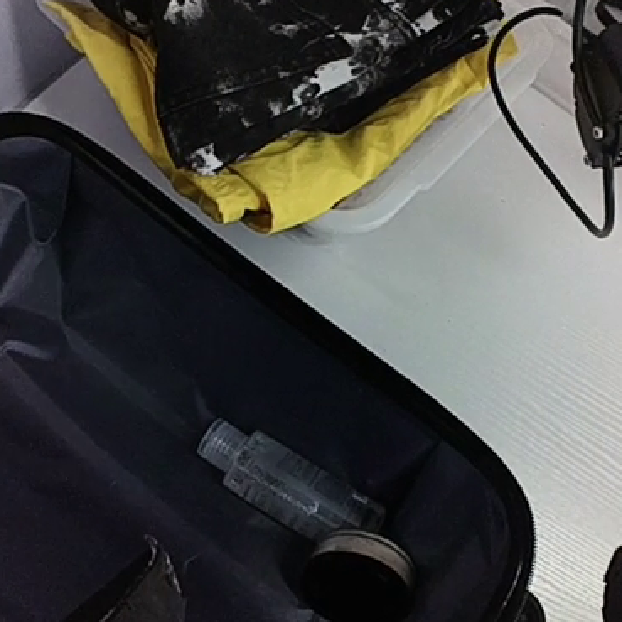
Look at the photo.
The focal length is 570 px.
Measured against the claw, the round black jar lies left.
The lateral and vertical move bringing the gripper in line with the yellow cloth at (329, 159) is 3.7 cm left and 2.0 cm up.
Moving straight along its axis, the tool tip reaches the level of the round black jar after 12.9 cm.
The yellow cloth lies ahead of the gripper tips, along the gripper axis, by 25.4 cm.
